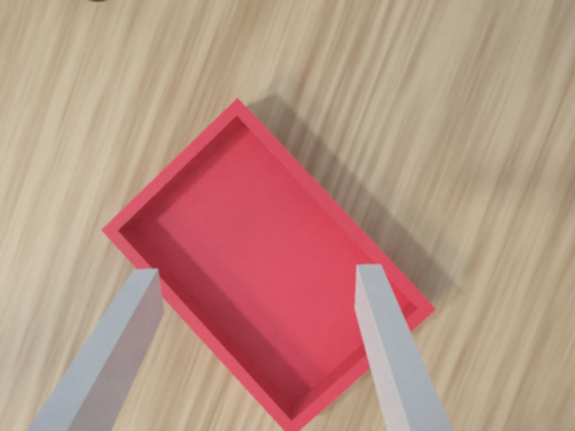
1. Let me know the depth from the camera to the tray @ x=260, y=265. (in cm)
about 27.7 centimetres
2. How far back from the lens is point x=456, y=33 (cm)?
about 26.9 centimetres
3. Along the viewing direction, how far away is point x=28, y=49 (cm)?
about 28.8 centimetres
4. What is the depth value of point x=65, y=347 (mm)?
about 291 millimetres
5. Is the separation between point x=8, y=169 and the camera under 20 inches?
yes
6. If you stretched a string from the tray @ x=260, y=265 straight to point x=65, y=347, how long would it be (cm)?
about 14.5 centimetres
